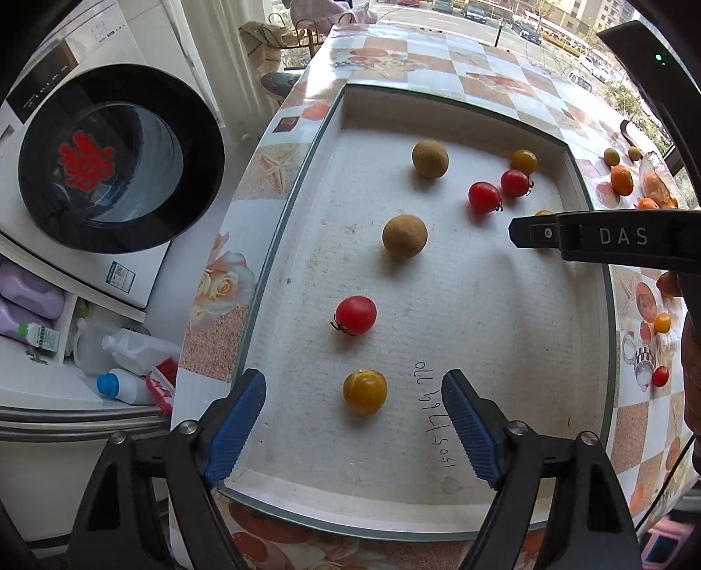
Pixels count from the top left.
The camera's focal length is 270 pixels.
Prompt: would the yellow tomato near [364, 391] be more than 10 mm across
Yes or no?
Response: Yes

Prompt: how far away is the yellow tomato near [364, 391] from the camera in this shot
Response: It's about 122 mm away.

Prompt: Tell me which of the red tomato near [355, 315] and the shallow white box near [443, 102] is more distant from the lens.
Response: My answer is the shallow white box.

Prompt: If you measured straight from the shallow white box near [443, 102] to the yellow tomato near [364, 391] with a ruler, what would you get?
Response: Close to 222 mm.

